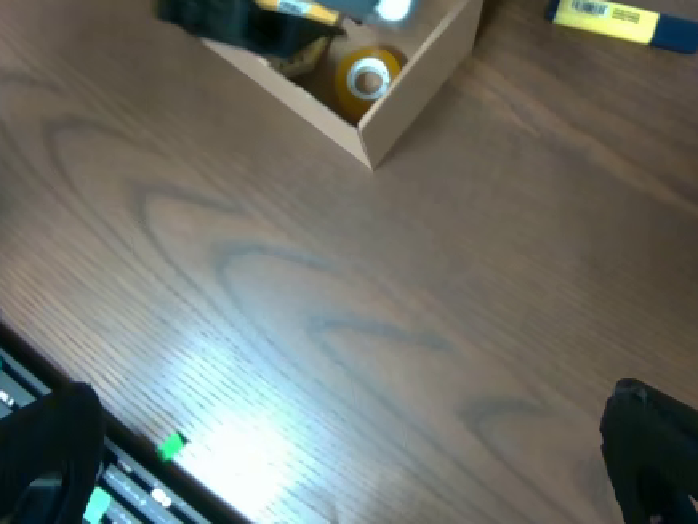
To land the fingertips on the highlighter @ (580, 12), translate the gripper 7.2 inches right, 2.4 inches up and 14.8 inches forward.
Distance from the fingertips to the box @ (434, 37): 11.6 inches.
Right now, the tape roll is 14.5 inches from the gripper tips.
